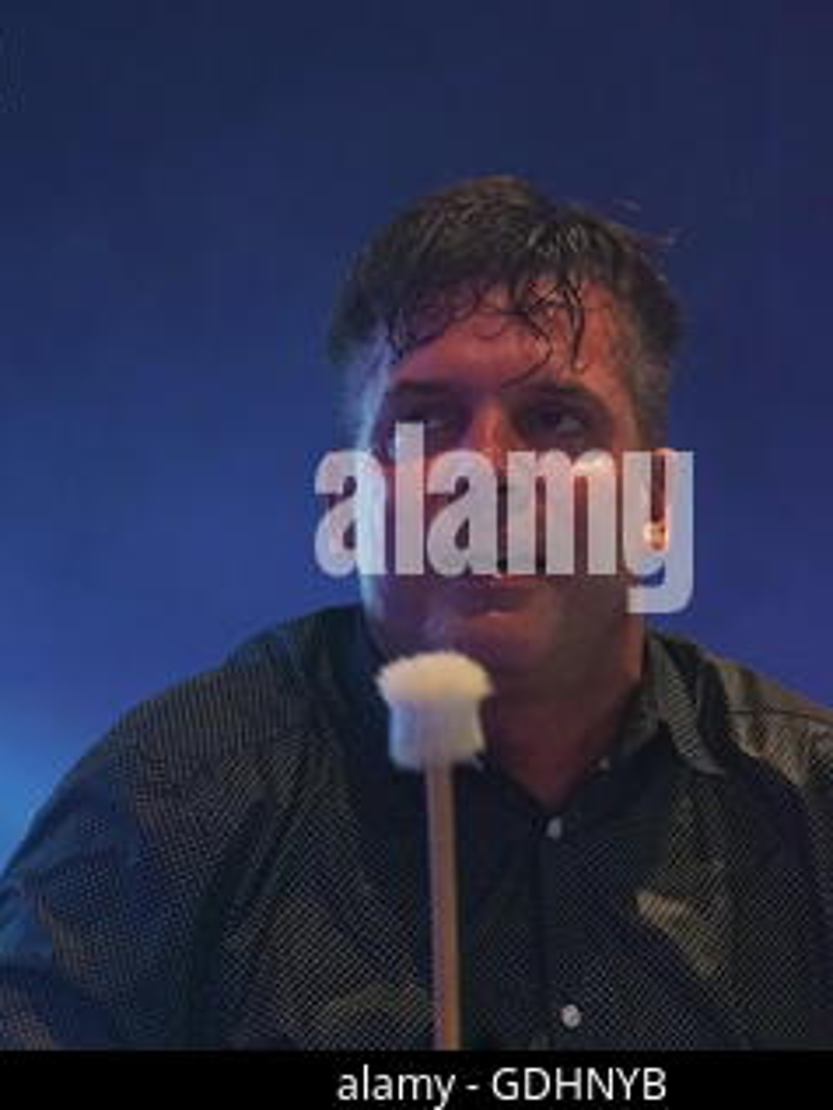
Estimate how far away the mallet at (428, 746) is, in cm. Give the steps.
Edge pixels: (398, 658), (458, 1050)
True size ≈ 16.8 cm
Size in the image = √((458 − 398)² + (1050 − 658)²) = 397 px
Focal length ≈ 6720 px
Depth = focal length × true size ÷ size in the image = 6720 × 16.8 ÷ 397 = 284.4 cm
